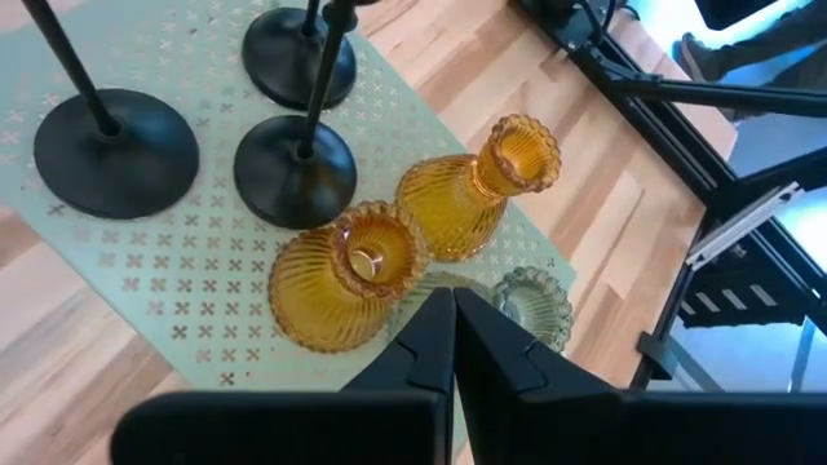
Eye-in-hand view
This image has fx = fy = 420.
The remaining forward travel before the fingers are even with the black holder at (116, 144) is 10 cm.
The left-right offset of the black holder at (116, 144) with respect to the end effector is 15 cm to the left.
Measured left/right from the fingertips, the ribbed amber holder at (349, 266) sits 4 cm to the left.
The remaining forward travel before the fingers are even with the ribbed amber holder at (349, 266) is 5 cm.
